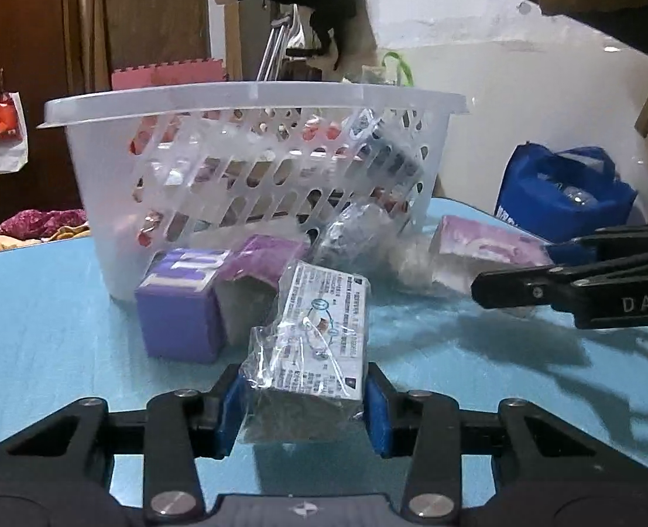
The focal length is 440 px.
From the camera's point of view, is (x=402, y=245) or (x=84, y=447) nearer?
(x=84, y=447)

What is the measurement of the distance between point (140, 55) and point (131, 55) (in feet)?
0.193

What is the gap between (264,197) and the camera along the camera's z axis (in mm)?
258

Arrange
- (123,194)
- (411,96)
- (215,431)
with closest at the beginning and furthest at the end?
(215,431), (123,194), (411,96)

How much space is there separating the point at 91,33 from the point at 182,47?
63.3cm

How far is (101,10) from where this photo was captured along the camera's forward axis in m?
2.112

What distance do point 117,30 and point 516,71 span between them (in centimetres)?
248.8

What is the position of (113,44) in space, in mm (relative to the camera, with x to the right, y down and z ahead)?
(-1311, -1403, 2286)

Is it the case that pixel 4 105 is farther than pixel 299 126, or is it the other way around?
pixel 4 105

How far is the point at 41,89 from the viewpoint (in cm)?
181.7

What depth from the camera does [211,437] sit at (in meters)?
0.097

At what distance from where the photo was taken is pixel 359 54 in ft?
4.421

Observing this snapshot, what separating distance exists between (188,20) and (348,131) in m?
2.808

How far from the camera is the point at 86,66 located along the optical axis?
211.1 centimetres

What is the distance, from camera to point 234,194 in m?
0.248

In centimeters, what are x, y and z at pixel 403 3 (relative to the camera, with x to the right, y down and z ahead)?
(23.4, -73.6, 107.2)

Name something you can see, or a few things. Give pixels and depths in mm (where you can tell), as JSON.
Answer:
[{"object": "plastic-wrapped white box", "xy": [315, 334], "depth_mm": 151}, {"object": "purple box", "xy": [183, 303], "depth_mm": 191}, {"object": "clear plastic basket", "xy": [254, 105]}, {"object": "blue bag", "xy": [564, 192]}]

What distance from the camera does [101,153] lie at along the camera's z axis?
205 millimetres
